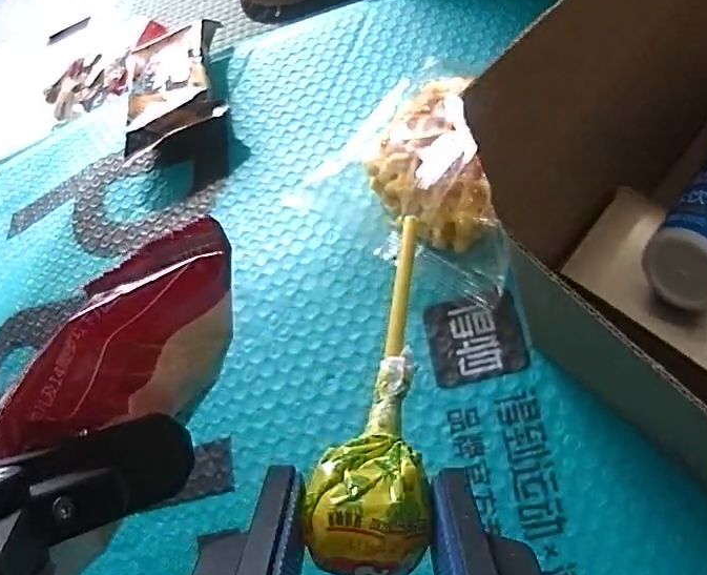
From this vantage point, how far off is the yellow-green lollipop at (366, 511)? 4.2 inches
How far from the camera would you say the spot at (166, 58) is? 14.8 inches
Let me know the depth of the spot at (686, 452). 7.1 inches
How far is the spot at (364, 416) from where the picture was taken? 9.9 inches
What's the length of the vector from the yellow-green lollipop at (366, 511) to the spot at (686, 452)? 5.0 inches
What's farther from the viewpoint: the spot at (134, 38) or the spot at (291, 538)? The spot at (134, 38)
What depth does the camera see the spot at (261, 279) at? 11.9 inches
